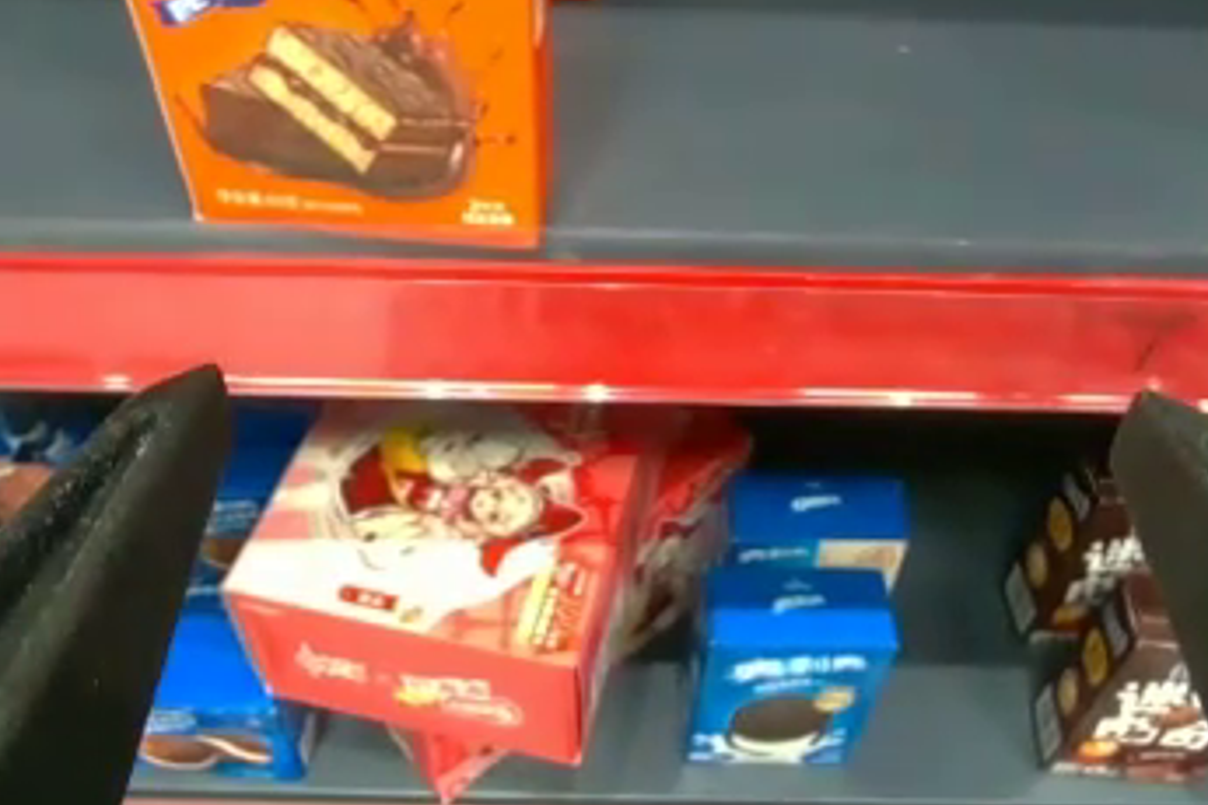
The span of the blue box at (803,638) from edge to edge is 0.097 m.
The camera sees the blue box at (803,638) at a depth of 0.584 m.
